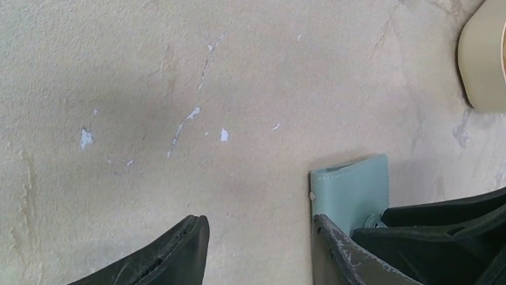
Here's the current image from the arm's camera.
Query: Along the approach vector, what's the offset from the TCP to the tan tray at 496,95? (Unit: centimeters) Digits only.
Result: 19.1
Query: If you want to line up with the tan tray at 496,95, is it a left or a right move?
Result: right
